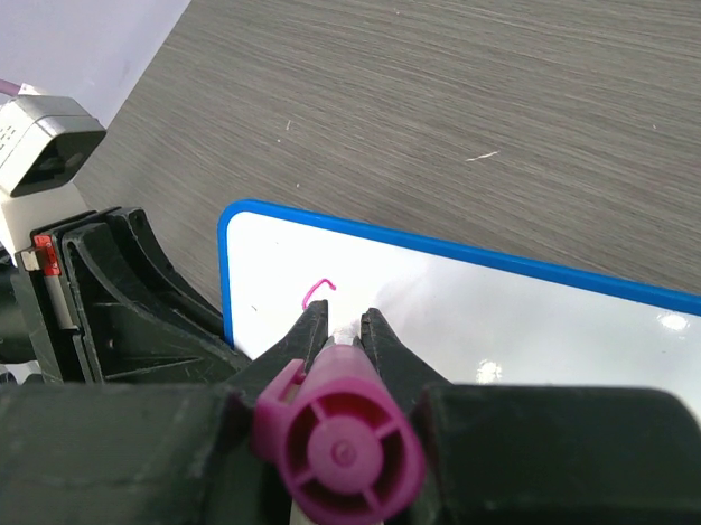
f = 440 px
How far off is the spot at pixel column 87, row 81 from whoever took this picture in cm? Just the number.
53.0
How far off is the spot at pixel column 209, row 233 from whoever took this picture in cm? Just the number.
41.5
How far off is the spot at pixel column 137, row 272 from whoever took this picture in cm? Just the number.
24.3
